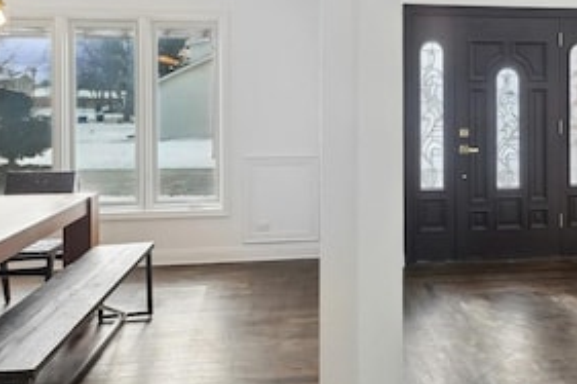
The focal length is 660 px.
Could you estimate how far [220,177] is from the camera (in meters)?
5.82

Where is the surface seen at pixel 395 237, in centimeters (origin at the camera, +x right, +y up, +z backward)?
(38, -16, -234)

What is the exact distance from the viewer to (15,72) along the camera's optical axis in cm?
579

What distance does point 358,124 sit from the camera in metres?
2.13

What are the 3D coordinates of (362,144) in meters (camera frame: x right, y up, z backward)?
(0.24, 0.15, -2.15)

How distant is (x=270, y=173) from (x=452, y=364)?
279 centimetres

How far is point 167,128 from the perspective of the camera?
590cm

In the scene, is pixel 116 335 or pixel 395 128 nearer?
pixel 395 128

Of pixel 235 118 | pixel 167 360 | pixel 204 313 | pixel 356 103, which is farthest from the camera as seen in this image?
pixel 235 118

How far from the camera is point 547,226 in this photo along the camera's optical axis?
528cm

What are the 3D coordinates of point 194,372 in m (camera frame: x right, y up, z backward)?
(-0.42, -0.85, -3.47)

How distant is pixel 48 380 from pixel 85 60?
3.08m

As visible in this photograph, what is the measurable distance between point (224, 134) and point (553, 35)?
2.85 meters

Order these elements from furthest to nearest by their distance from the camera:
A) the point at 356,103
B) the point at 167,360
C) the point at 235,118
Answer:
1. the point at 235,118
2. the point at 167,360
3. the point at 356,103

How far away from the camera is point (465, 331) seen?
3.77 m

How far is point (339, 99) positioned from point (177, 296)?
2.97 m

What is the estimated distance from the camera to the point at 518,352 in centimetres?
341

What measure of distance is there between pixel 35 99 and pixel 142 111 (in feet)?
2.72

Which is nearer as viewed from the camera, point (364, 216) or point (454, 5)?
point (364, 216)

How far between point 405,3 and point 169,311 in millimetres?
2755

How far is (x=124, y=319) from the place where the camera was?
434 centimetres

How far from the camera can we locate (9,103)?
229 inches
